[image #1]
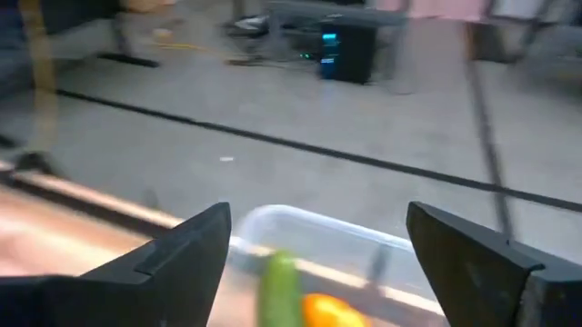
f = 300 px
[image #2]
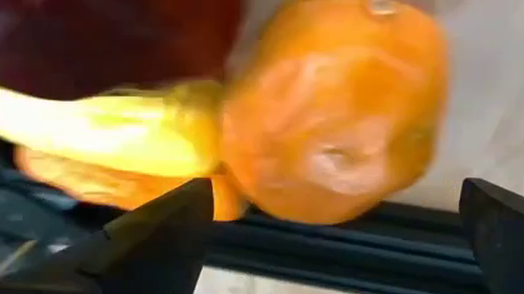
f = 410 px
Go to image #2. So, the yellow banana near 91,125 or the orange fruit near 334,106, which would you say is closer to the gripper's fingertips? The orange fruit
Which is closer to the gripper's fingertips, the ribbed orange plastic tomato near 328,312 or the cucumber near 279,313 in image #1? The cucumber
